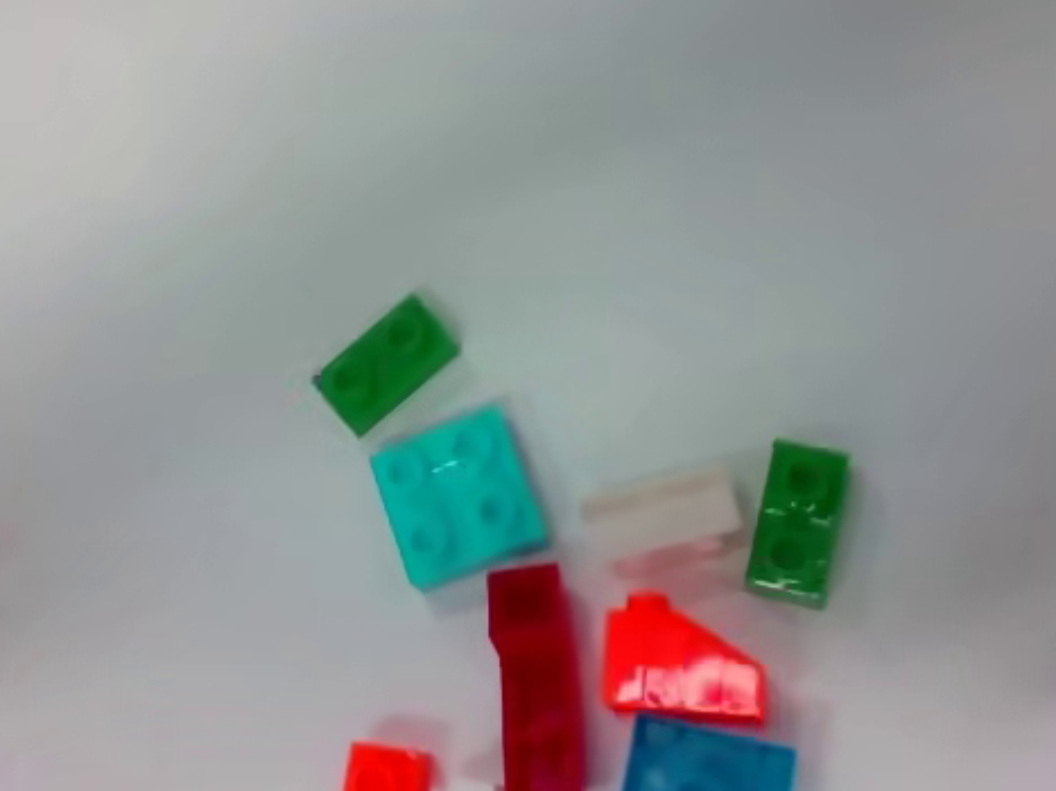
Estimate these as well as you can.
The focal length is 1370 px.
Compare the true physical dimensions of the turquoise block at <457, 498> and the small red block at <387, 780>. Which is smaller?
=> small red block
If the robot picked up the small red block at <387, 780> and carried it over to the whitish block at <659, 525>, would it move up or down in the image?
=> up
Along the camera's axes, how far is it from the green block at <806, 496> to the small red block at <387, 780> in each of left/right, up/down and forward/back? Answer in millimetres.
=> 87 left / 59 down / 1 back
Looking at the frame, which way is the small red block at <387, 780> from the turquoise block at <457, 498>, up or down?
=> down
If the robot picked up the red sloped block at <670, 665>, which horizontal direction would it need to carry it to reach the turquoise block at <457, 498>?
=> left
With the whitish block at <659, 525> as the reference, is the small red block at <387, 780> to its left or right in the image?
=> left
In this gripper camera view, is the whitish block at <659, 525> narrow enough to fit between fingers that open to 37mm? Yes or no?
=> yes
